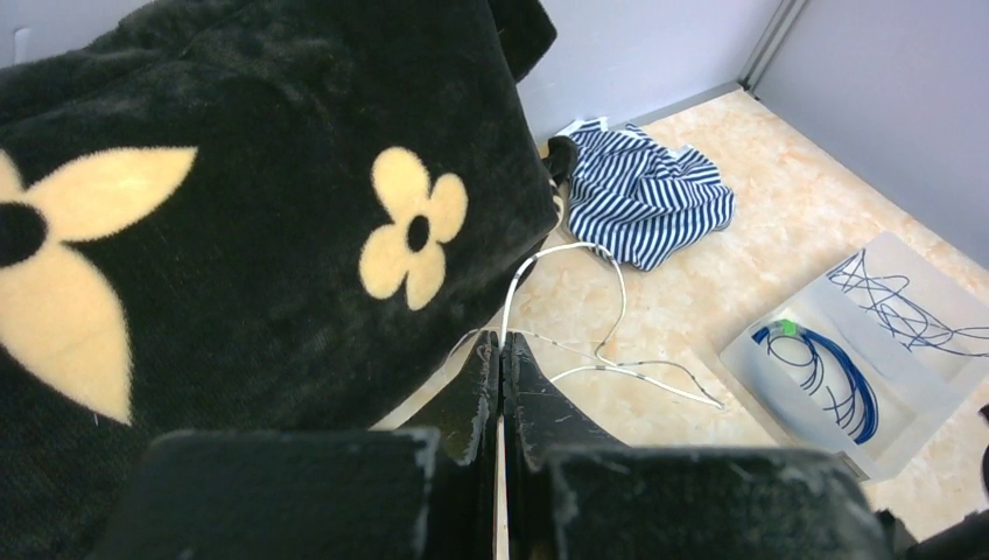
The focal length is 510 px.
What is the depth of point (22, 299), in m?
0.21
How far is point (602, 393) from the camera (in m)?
0.50
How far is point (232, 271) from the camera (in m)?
0.26
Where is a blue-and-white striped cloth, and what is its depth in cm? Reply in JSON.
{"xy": [650, 195], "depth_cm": 61.2}
